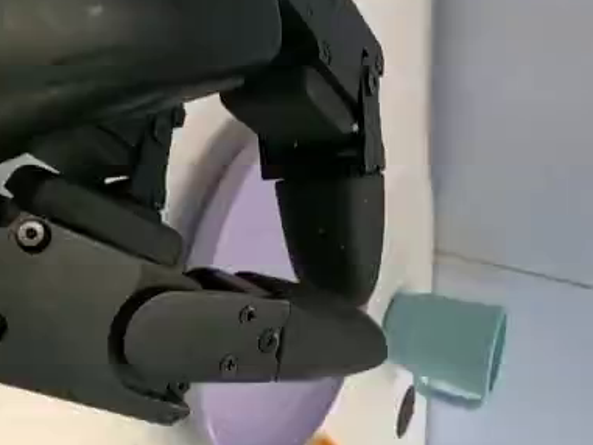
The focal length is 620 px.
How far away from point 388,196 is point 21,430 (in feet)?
1.133

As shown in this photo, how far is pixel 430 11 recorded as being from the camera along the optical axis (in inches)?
20.20

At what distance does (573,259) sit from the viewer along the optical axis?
1.887ft

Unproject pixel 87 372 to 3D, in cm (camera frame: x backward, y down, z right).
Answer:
(-8.7, 2.1, -3.0)

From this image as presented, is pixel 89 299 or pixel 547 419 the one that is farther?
pixel 547 419

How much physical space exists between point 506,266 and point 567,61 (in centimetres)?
21.4

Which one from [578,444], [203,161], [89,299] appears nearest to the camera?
[89,299]

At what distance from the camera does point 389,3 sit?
1.393ft

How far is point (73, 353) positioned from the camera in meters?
0.085

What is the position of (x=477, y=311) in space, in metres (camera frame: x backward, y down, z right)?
(-0.518, 0.075, 0.151)

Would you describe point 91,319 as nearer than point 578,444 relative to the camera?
Yes

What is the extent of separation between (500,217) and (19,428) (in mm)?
495

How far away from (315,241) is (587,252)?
0.495 metres

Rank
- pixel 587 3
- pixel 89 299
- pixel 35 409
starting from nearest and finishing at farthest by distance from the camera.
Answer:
1. pixel 89 299
2. pixel 35 409
3. pixel 587 3

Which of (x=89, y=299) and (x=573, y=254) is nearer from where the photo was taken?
(x=89, y=299)

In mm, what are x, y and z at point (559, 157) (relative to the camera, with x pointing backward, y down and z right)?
(-538, -57, 230)

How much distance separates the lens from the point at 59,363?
0.084 m

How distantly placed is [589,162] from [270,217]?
0.342 metres

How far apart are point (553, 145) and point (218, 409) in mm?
384

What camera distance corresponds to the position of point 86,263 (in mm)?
85

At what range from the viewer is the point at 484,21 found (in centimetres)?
51.7

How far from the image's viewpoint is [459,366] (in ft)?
1.664

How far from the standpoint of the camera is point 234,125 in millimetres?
278
